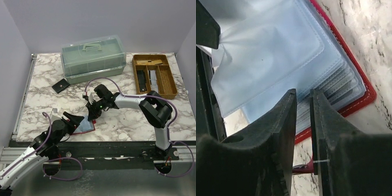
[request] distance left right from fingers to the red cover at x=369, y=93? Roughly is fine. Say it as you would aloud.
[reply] Forty-two millimetres to the right.
